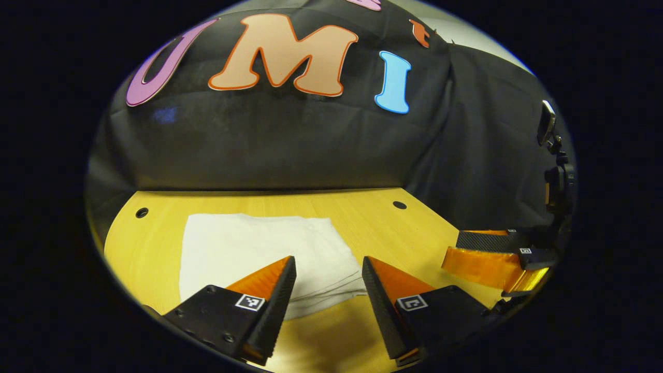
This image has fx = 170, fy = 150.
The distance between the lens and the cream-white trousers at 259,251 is 25.2cm.
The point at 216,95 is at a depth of 25.3cm.
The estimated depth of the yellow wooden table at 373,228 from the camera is 43.4cm.
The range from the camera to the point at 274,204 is 46.1cm.
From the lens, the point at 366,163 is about 55.9cm away.
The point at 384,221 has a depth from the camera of 47.5cm.
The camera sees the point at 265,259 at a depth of 23.9cm.
